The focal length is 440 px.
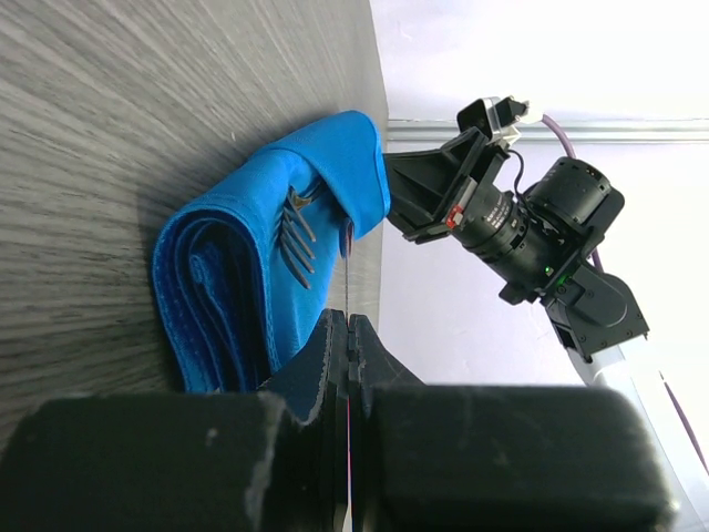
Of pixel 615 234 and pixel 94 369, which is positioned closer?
pixel 94 369

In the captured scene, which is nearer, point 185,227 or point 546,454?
point 546,454

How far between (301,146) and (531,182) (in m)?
0.664

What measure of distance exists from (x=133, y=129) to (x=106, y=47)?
0.017 meters

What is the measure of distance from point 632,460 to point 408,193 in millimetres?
329

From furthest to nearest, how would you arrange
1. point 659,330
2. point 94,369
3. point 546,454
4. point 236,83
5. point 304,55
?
point 659,330 > point 304,55 > point 236,83 > point 94,369 > point 546,454

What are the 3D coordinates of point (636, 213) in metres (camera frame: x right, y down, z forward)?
(0.468, -0.092, 0.717)

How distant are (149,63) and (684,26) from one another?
0.599m

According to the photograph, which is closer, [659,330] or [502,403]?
[502,403]

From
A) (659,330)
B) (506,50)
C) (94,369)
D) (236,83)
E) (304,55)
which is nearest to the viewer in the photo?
(94,369)

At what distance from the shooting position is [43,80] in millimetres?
74

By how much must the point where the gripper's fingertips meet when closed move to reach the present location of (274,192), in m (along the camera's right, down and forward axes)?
(-0.022, -0.042, -0.013)

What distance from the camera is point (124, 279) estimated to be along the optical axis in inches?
3.82

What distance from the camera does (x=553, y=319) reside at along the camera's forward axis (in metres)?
0.413

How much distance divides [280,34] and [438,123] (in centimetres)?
61.2

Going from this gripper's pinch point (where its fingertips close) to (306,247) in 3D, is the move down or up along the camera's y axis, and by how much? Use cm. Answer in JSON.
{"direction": "up", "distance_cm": 2.7}

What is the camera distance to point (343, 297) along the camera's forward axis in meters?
0.373

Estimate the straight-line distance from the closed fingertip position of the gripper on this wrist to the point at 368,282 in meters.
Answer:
0.394

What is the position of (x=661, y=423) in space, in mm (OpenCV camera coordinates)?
(257, 130, 360)

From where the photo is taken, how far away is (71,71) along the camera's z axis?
8.0cm

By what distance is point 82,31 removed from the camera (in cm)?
8.2

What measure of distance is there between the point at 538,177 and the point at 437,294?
10.55 inches

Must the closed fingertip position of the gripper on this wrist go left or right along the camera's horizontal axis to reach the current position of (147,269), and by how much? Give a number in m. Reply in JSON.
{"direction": "left", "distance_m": 0.047}

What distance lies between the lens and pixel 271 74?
0.184 m

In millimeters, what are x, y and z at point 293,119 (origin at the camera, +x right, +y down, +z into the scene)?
(-31, -74, 217)

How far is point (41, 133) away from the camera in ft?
0.244

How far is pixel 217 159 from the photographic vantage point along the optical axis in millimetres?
139
